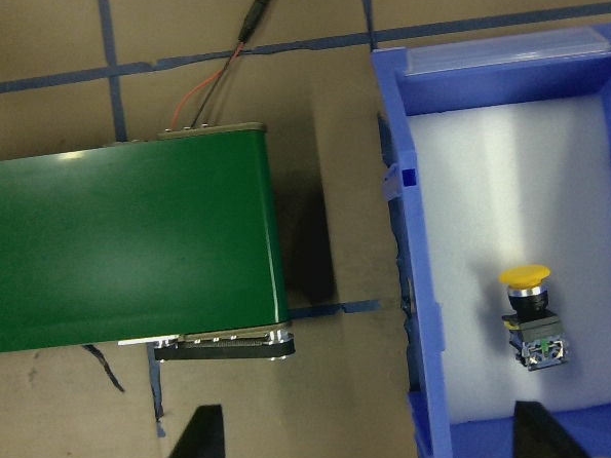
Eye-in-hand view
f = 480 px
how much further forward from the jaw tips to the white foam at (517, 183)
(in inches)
9.7
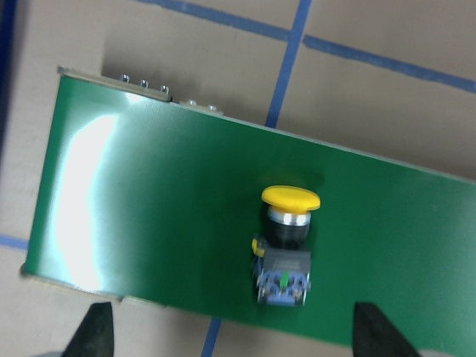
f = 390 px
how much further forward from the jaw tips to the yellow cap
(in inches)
4.8
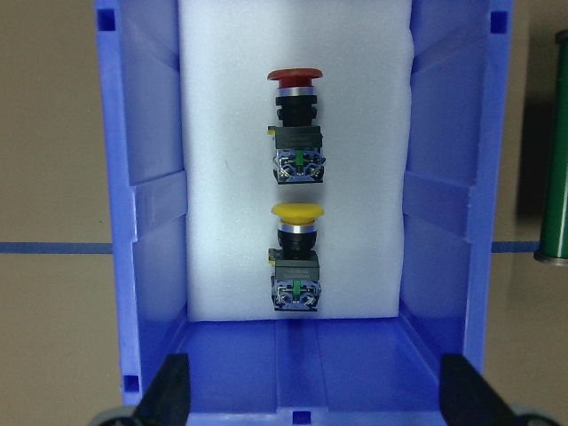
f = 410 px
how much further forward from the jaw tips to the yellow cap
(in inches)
5.4
